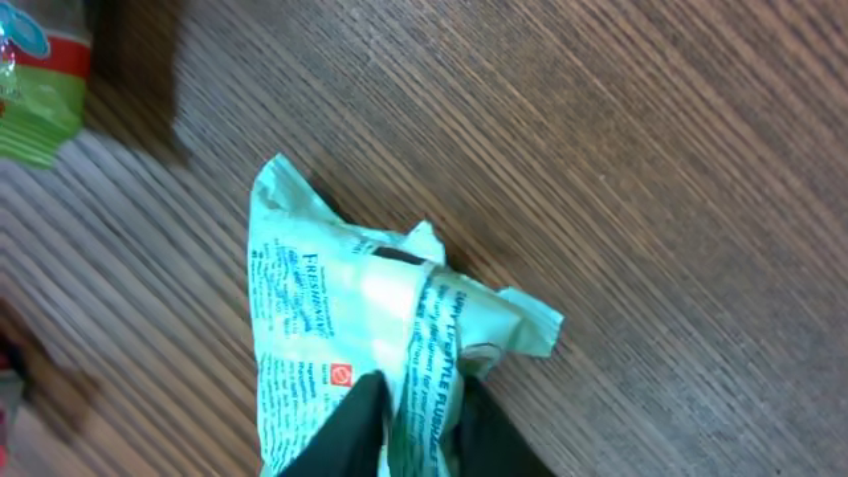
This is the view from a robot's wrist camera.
sideways move needed to align with the packet located at x=363, y=306? Answer in m. Digits only. Use signs: + is right.
Answer:
-0.012
To line the tool tip up with the packet located at x=363, y=306, do you move up or down in the image?
Answer:
up
